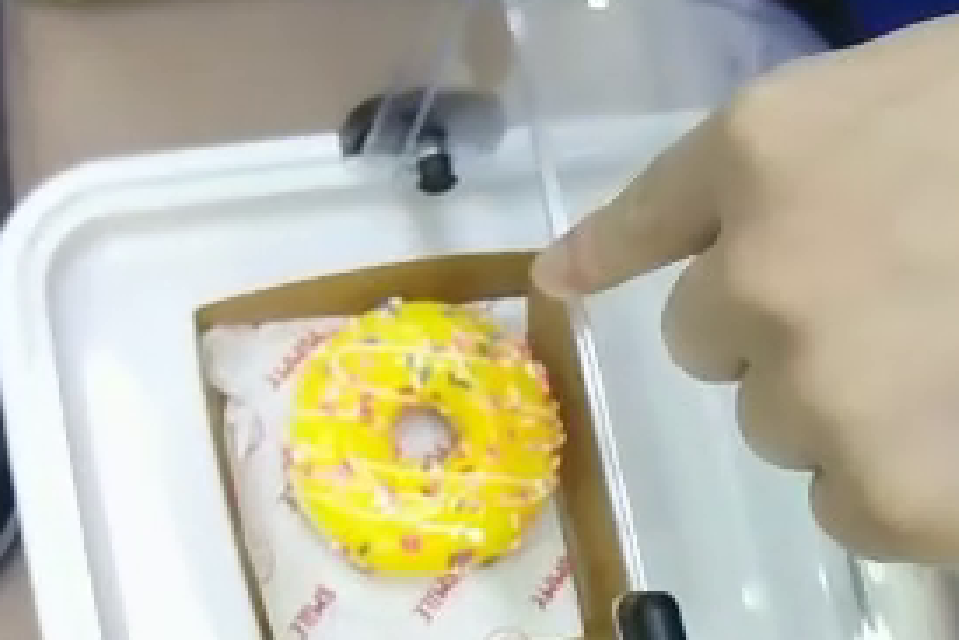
**Compared with the square brown cardboard holder at (x=467, y=281), is the yellow-iced donut down or up in the picture?**
Down

**In terms of width, is the yellow-iced donut larger than 0.2 m? Answer yes or no.**
No

